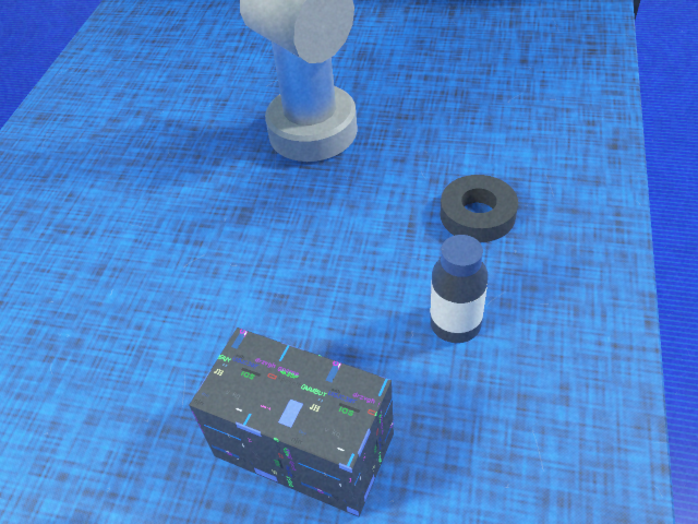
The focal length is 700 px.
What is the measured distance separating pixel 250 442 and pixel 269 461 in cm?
2.3

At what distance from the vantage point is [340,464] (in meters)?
0.426

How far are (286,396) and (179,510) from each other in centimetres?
12.7

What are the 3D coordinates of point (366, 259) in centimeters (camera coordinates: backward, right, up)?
(-63.5, 1.6, 0.2)

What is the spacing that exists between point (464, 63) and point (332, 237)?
30.1 cm

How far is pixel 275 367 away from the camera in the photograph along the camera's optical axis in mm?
472

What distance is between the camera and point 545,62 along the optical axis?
0.805m

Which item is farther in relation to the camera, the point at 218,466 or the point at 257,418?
the point at 218,466

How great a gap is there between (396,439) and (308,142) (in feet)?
1.045

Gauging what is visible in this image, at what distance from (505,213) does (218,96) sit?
373 millimetres

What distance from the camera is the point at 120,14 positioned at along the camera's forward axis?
946mm

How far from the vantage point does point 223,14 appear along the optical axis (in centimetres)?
92.5

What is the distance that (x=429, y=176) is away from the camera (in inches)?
27.52

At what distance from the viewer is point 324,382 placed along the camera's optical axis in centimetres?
46.2

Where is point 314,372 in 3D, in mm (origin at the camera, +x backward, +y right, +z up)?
(-468, -23, -75)

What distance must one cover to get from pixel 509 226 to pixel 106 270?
37.7 cm

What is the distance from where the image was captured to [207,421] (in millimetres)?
468

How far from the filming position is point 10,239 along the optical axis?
682 mm

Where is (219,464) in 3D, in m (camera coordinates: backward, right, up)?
(-0.516, -0.097, -0.151)
